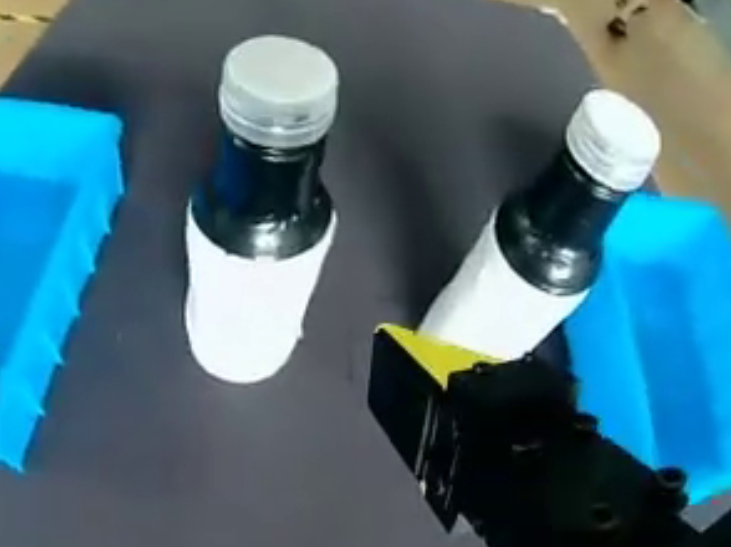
Compute the depth of pixel <202, 267> in camera coordinates. Report lengths in cm. A rough figure will do. Don't use digits.
Answer:
twenty-two centimetres
What's the z-distance of pixel <137, 530> from the camera? Report lengths in cm. A rough figure will do. Don't use digits.
Answer:
twenty-four centimetres
Compare the depth of pixel <416, 113> and pixel <593, 339>. Which is farther?
Answer:
pixel <416, 113>
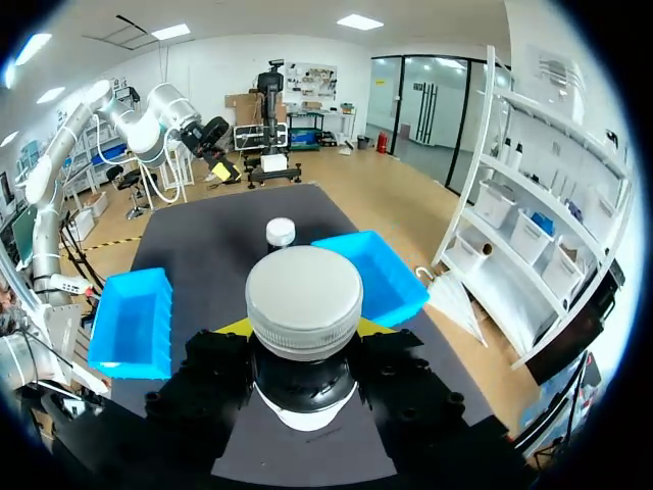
Compute the depth of pixel <351, 70> in camera coordinates. Report lengths in cm. A rough figure will do. Don't use digits.
Answer:
three hundred sixty-five centimetres
What's the z-distance of pixel <172, 230> from the camera? Report lengths in cm. A rough figure will do. Don't use digits.
Answer:
fifty-eight centimetres
Compare the depth of pixel <346, 166> and pixel <193, 249>. Which is farther?
Answer:
pixel <346, 166>
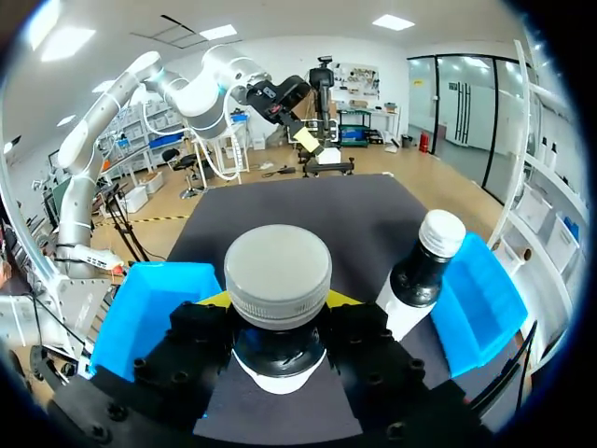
Compute the depth of pixel <213, 111> in camera coordinates. Report lengths in cm. A rough figure will do. Don't use digits.
Answer:
thirty-eight centimetres
What's the z-distance of pixel <329, 246> from the camera? Report lengths in cm. A rough figure will do. Don't use digits.
Answer:
thirty-nine centimetres
Compare the depth of pixel <280, 289> and pixel <120, 240>. Which is farther?
Answer:
pixel <120, 240>
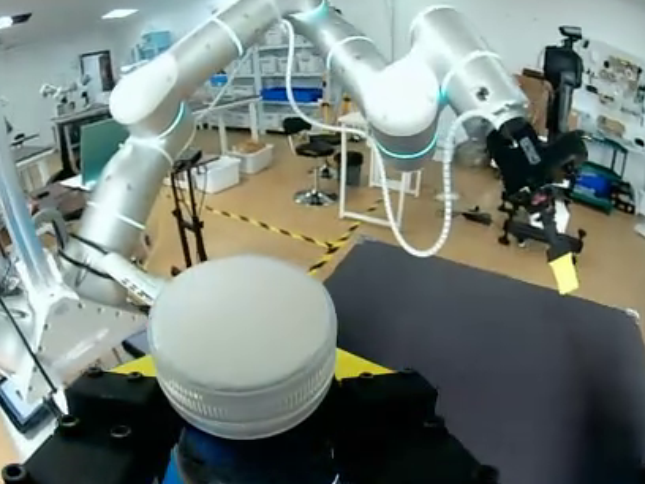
Compute the depth of pixel <422, 201> in camera coordinates. Report lengths in cm. A rough figure will do. Don't use digits.
Answer:
two hundred seventy-five centimetres
What's the z-distance of pixel <421, 176> from the camera? Report lengths in cm. A rough figure will do. Don't use digits.
Answer:
three hundred twenty-six centimetres
